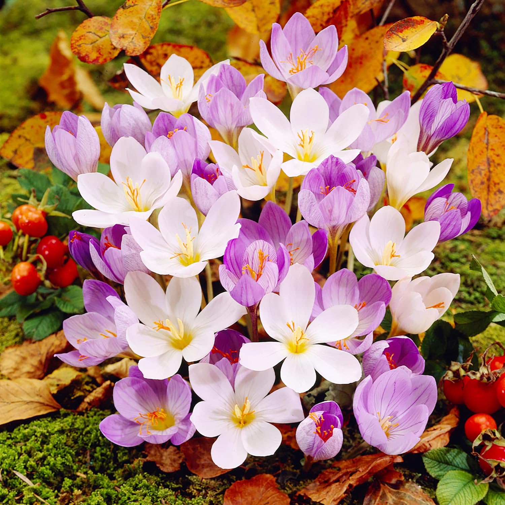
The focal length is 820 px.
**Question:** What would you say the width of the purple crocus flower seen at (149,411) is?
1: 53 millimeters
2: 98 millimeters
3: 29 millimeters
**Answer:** 1

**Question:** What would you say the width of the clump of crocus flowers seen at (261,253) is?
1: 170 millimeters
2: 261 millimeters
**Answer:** 2

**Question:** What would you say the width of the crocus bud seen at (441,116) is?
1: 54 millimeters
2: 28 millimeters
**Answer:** 2

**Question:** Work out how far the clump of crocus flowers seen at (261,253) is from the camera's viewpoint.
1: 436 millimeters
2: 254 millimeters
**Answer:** 1

